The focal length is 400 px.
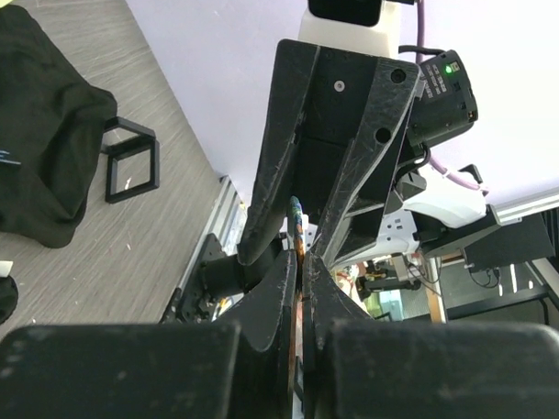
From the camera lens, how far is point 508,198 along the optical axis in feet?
2.71

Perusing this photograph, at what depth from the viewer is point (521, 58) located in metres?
0.68

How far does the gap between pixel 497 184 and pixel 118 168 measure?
0.73m

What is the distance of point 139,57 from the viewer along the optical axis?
677 mm

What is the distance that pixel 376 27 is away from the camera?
0.22 meters

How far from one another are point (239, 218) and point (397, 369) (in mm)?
848

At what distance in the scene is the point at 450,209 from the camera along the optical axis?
1.539 feet

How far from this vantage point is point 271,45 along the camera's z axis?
726mm

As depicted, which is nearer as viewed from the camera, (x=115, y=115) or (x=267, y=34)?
(x=115, y=115)

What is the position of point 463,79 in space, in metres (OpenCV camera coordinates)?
(0.131, -0.092, 0.271)

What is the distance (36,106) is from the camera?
1.272 ft

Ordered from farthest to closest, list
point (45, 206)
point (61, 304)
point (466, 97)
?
point (61, 304) → point (45, 206) → point (466, 97)

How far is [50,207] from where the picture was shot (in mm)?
356

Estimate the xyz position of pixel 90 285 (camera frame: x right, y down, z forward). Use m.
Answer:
(-0.196, 0.079, 0.423)

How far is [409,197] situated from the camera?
371mm

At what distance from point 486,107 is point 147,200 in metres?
0.62

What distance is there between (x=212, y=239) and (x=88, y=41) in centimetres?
34.9

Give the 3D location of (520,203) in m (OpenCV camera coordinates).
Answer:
(0.526, -0.014, 0.827)

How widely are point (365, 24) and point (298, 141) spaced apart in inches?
3.08

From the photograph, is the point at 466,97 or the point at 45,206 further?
the point at 45,206

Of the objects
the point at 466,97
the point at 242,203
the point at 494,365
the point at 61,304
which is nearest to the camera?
the point at 494,365

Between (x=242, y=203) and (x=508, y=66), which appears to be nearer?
(x=508, y=66)

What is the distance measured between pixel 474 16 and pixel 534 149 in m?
0.30
